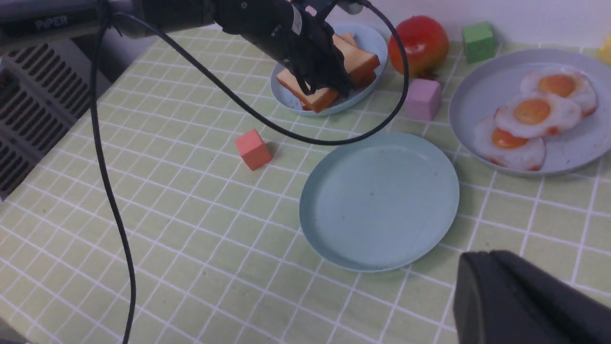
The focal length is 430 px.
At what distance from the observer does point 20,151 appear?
95.2 centimetres

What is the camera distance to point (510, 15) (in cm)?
55.5

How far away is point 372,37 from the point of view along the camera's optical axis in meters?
0.666

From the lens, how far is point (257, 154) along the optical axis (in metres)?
0.593

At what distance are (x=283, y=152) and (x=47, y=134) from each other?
687mm

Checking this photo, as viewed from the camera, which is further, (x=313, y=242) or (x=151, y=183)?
(x=151, y=183)

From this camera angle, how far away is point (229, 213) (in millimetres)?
579

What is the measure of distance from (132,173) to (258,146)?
0.793 ft

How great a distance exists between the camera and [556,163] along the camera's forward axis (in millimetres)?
464

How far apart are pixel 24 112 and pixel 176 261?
2.111ft

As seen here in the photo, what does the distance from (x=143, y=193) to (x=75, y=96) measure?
0.532 meters

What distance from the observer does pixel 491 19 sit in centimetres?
57.2

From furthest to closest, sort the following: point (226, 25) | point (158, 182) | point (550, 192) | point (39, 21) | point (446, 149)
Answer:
point (158, 182) > point (446, 149) > point (550, 192) > point (226, 25) > point (39, 21)

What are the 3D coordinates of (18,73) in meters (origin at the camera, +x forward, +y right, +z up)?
(0.920, -0.628, 0.226)

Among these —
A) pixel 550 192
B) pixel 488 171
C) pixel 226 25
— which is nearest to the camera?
pixel 226 25

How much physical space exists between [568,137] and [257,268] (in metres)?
0.380

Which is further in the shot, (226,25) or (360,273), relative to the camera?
(360,273)

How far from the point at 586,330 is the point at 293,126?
57.7cm

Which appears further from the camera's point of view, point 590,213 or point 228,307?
point 228,307

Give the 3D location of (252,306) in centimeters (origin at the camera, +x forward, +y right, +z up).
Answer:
(48.8, -7.0, -14.2)

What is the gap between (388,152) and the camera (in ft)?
1.795

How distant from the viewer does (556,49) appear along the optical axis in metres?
0.528

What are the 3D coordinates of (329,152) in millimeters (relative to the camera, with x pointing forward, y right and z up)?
(583, 19, 37)
